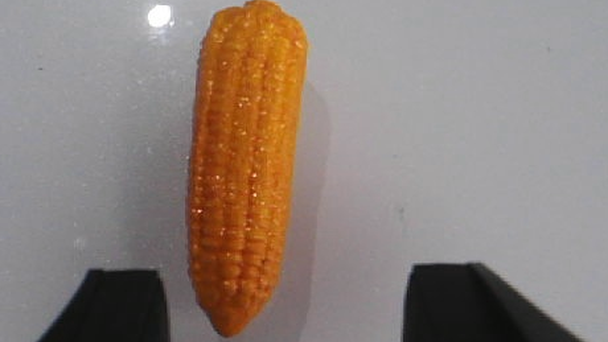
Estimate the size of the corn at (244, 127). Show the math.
Real size ~ 13.6 cm
Opposite edges: (222, 334), (259, 1)
Apparent size = sqrt((259 - 222)**2 + (334 - 1)**2) = 335 px
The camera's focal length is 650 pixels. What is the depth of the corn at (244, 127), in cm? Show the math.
Depth = focal length * real size / apparent size = 650 * 13.6 / 335 = 26.4 cm
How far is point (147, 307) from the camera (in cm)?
10.0
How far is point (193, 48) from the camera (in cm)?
31.2
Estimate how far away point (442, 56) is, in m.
0.305
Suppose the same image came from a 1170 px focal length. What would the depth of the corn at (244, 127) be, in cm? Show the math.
Depth = focal length * real size / apparent size = 1170 * 13.6 / 335 = 47.5 cm
